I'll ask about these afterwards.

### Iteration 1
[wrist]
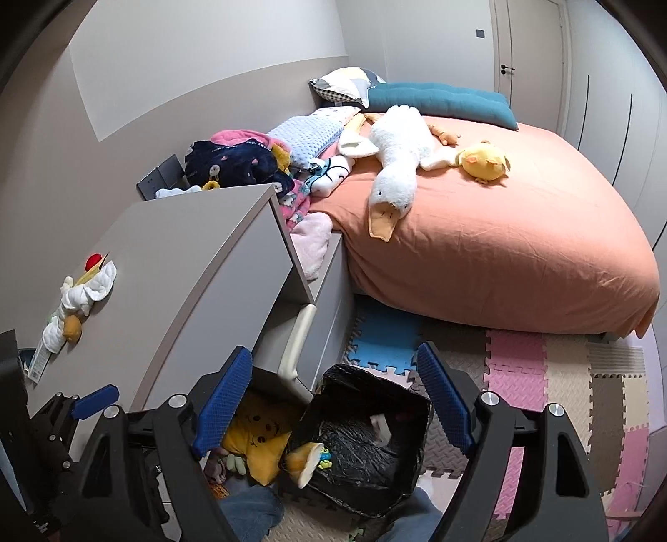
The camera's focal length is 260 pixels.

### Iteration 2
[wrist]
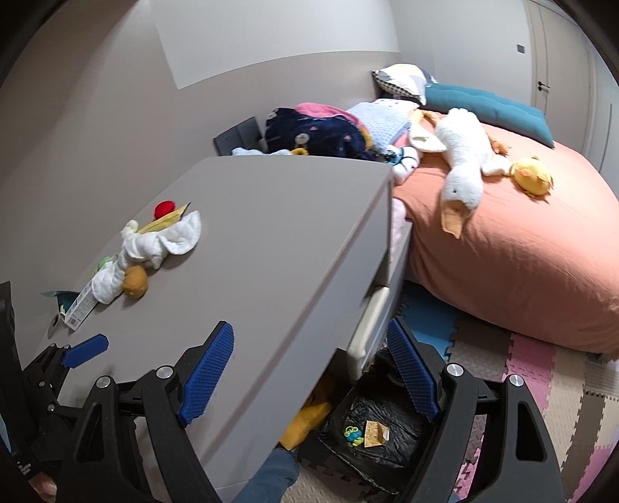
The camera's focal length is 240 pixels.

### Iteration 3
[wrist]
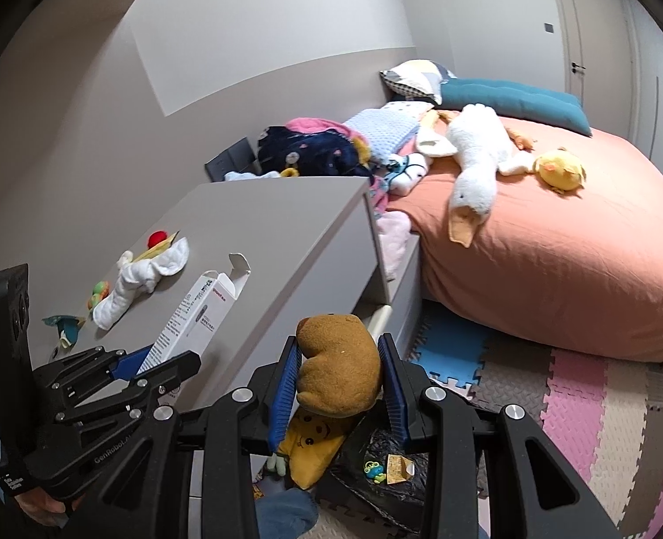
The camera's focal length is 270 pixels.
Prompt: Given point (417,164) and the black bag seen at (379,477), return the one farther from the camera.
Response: Of the two, point (417,164) and the black bag seen at (379,477), the farther is point (417,164).

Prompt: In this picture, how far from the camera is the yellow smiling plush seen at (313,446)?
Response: The estimated depth of the yellow smiling plush seen at (313,446) from the camera is 69.9 cm.

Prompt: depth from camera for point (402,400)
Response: The z-distance from the camera to point (402,400) is 7.6 cm.

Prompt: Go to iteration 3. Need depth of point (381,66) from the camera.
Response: Point (381,66) lies at roughly 138.4 cm from the camera.

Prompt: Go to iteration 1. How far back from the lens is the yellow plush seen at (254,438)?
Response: From the lens, the yellow plush seen at (254,438) is about 69.3 cm away.

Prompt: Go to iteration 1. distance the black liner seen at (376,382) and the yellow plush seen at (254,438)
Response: The 3D distance between the black liner seen at (376,382) and the yellow plush seen at (254,438) comes to 43.9 cm.

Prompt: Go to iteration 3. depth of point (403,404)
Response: Relative to the camera, point (403,404) sits at a depth of 7.4 cm.

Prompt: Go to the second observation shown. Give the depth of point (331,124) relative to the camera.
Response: Looking through the camera, point (331,124) is about 55.1 cm away.

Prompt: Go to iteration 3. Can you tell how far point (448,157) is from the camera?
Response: From where the picture was taken, point (448,157) is about 92.8 cm away.

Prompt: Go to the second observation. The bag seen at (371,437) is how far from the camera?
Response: The bag seen at (371,437) sits 62.1 cm from the camera.

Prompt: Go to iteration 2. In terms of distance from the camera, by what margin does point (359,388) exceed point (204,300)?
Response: From the camera, point (359,388) is more distant than point (204,300) by 44.5 cm.

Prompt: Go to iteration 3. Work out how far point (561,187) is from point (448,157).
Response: As the crow flies, point (561,187) to point (448,157) is 46.7 cm.

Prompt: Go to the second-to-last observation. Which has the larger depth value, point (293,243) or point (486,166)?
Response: Seen from the camera, of point (293,243) and point (486,166) the further one is point (486,166).

